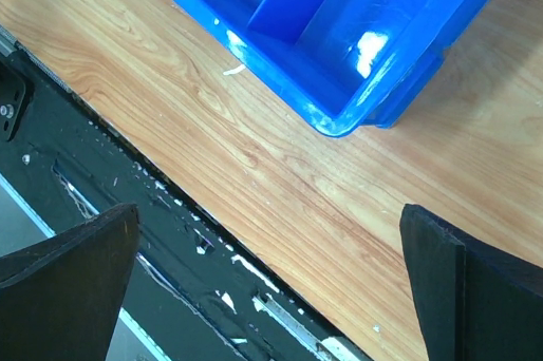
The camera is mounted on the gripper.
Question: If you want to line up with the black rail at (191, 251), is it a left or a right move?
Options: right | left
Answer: left

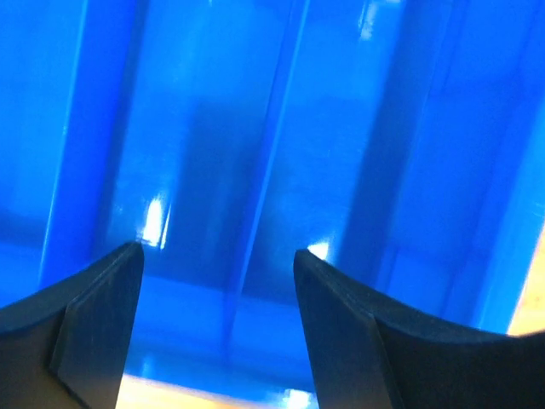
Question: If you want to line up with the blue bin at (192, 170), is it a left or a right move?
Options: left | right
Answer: left

